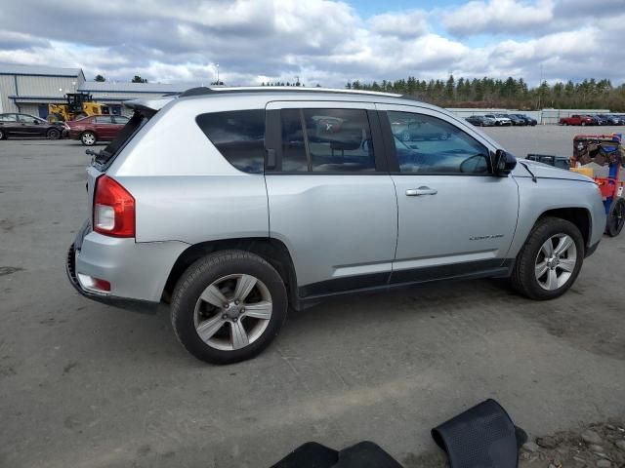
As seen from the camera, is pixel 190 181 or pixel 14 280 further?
pixel 14 280

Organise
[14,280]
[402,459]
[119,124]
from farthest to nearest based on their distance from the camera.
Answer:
1. [119,124]
2. [14,280]
3. [402,459]

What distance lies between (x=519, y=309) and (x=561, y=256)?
705mm

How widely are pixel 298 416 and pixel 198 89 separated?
7.61 ft

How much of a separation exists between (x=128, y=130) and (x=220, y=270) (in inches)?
53.8

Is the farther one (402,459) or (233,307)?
(233,307)

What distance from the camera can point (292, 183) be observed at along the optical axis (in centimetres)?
337

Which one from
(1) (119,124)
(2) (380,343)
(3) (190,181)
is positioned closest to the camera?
(3) (190,181)

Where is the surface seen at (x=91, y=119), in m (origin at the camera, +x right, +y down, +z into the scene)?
(-10.96, -5.68, 24.36)

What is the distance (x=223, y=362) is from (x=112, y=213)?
1.25m

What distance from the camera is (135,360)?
351 cm

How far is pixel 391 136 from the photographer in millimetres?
3789

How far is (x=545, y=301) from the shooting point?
463cm

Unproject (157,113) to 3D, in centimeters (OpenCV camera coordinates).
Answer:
(-103, -80, 327)

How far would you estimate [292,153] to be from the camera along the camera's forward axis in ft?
11.4

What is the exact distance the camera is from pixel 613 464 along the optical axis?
2.50 m

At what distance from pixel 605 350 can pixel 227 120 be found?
3238mm

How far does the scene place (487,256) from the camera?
4215mm

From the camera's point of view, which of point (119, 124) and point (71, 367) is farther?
point (119, 124)

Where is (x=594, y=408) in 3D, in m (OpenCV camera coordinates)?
(1.70, 1.05, 2.97)

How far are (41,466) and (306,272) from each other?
1916 mm

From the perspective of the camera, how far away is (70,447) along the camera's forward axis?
2.62m

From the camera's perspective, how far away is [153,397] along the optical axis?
3066mm
